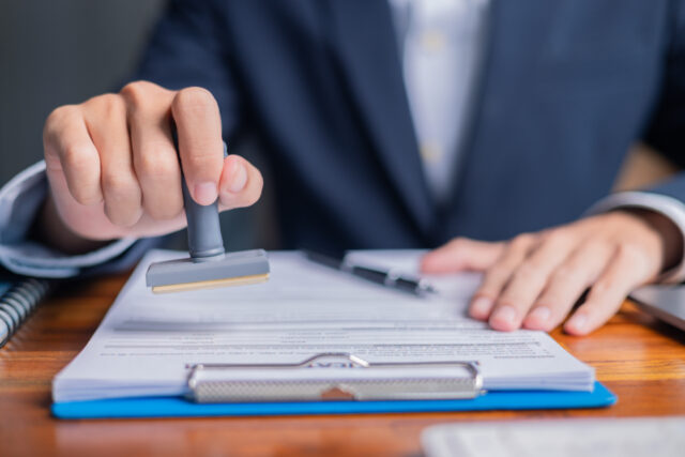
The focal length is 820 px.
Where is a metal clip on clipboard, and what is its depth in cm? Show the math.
Pixel: (336, 386)
Edge pixels: (188, 382), (482, 378)
Span in the image = sqrt((482 - 188)**2 + (382 - 378)**2) = 294 px
True span ~ 11.3 cm
Depth = focal length * true span / span in the image = 820 * 11.3 / 294 = 31.5 cm
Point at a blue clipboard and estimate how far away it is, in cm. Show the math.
Pixel: (330, 408)
Edge pixels: (51, 408), (612, 399)
Span in the image = sqrt((612 - 51)**2 + (408 - 399)**2) = 561 px
True span ~ 21.4 cm
Depth = focal length * true span / span in the image = 820 * 21.4 / 561 = 31.3 cm
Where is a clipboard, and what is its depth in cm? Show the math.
Pixel: (334, 392)
Edge pixels: (51, 409), (604, 387)
Span in the image = sqrt((604 - 51)**2 + (409 - 387)**2) = 553 px
True span ~ 21.3 cm
Depth = focal length * true span / span in the image = 820 * 21.3 / 553 = 31.6 cm
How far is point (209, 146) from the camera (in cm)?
36.0
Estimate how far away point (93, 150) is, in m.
0.372
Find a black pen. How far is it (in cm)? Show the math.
Pixel: (374, 274)
Edge pixels: (304, 253), (435, 292)
Span in the image = sqrt((435 - 304)**2 + (292 - 253)**2) = 137 px
True span ~ 7.8 cm
Depth = focal length * true span / span in the image = 820 * 7.8 / 137 = 46.7 cm
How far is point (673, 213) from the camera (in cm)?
48.7
